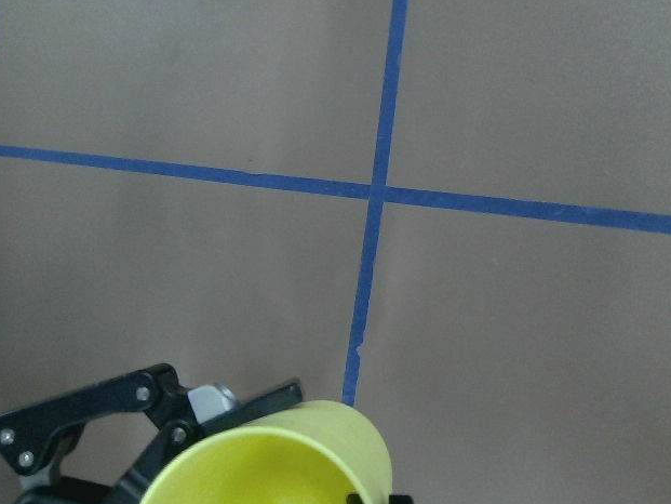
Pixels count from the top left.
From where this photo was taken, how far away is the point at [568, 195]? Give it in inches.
About 11.2 in.
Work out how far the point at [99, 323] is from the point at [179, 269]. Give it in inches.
Just about 3.8 in.
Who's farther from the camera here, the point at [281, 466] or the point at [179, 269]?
Probably the point at [179, 269].
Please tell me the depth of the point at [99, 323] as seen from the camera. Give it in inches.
The camera is 16.5 in from the point at [99, 323].
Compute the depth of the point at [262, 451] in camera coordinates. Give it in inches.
The camera is 7.9 in from the point at [262, 451].
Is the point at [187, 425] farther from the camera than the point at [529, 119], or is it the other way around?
The point at [529, 119] is the farther one.
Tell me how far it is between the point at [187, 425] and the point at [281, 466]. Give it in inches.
Roughly 1.8 in.
